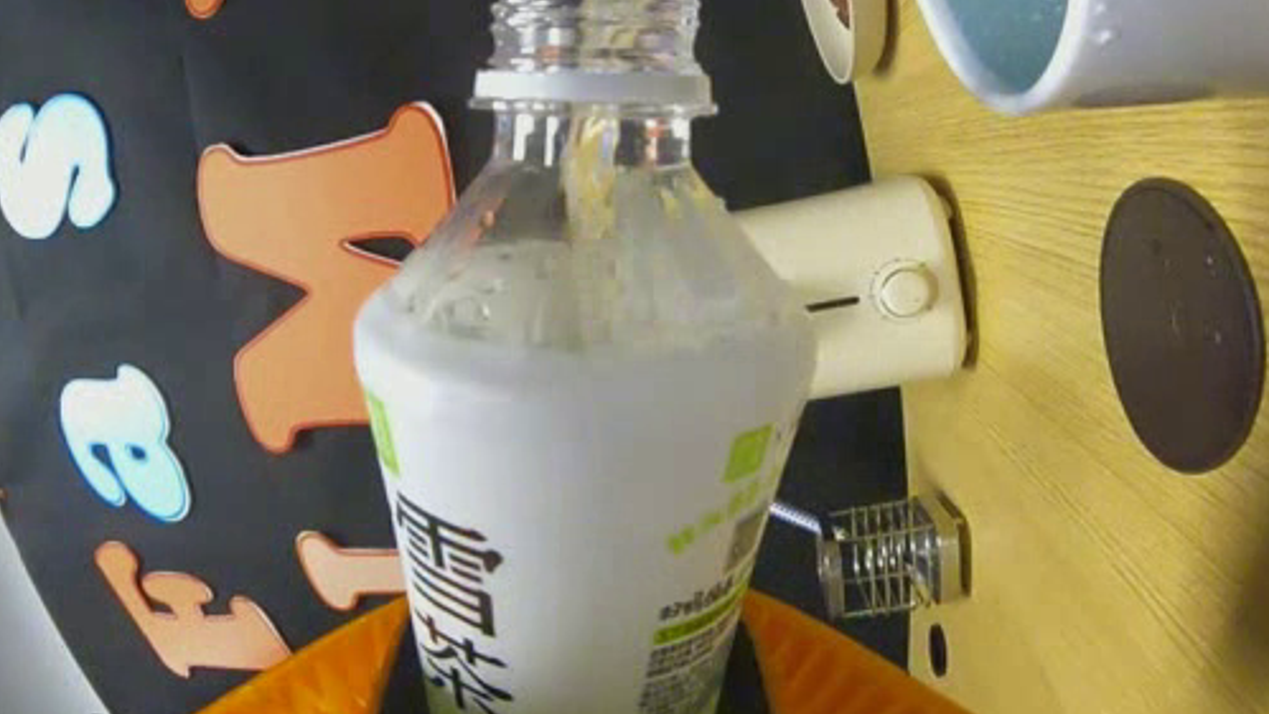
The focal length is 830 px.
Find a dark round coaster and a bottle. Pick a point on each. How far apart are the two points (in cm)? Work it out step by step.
Dark round coaster: pixel (1178, 326), depth ~ 18.1 cm
Bottle: pixel (573, 499), depth ~ 8.3 cm
Offset across the image ~ 16.3 cm
Depth offset = 18.1 - 8.3 = 9.8 cm
Total distance = sqrt(offset across the image**2 + depth offset**2) = sqrt(16.3**2 + 9.8**2) = 19.0 cm
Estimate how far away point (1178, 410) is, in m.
0.182
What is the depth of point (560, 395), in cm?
8.0
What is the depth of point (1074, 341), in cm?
26.7
